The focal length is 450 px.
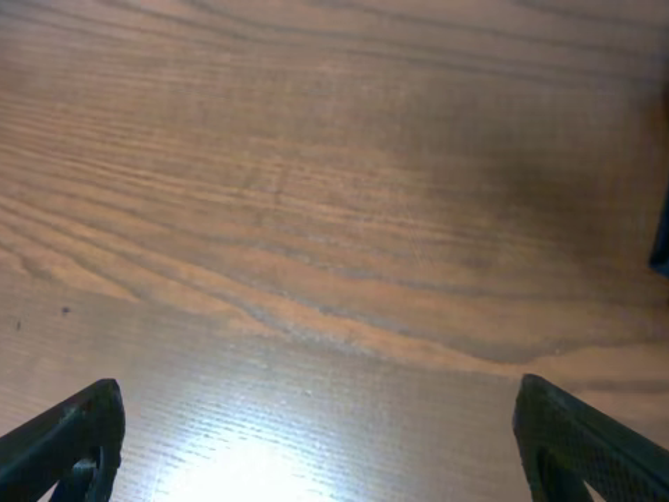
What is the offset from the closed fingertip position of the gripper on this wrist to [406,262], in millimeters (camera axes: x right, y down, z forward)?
(48, -27, 186)

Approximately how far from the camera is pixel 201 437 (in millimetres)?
279

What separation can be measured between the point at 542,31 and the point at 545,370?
0.212m

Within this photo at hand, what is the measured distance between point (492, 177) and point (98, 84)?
295mm

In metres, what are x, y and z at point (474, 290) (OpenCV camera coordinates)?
(0.083, 0.024, 0.272)

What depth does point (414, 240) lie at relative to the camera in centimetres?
28.2

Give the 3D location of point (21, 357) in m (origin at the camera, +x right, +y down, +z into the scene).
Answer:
(-0.219, 0.075, 0.305)

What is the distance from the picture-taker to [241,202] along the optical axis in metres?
0.303

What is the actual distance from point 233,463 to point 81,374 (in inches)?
4.76

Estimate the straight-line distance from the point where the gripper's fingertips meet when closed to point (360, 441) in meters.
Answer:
0.189

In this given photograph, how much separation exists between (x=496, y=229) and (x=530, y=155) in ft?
0.167

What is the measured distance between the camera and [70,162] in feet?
1.073

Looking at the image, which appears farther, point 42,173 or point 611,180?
point 42,173

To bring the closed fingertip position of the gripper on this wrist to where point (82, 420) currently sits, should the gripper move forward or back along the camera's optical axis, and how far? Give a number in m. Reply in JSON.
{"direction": "back", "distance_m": 0.017}

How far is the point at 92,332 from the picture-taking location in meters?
0.301

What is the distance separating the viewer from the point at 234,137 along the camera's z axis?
0.312 m

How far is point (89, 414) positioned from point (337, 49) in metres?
0.291

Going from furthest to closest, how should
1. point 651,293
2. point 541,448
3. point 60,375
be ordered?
point 60,375
point 651,293
point 541,448

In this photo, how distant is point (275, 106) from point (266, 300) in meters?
0.134

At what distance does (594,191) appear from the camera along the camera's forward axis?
273mm

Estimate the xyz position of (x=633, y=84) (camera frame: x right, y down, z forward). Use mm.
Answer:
(181, -101, 280)

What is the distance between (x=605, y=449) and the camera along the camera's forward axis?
0.069 metres

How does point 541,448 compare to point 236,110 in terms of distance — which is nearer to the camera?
point 541,448

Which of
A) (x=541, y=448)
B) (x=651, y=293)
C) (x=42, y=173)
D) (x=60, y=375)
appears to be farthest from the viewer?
(x=42, y=173)

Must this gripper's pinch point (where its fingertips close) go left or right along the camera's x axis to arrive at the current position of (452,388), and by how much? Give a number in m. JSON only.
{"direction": "right", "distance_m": 0.072}

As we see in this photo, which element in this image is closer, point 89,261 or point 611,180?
point 611,180

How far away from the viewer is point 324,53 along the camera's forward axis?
313mm
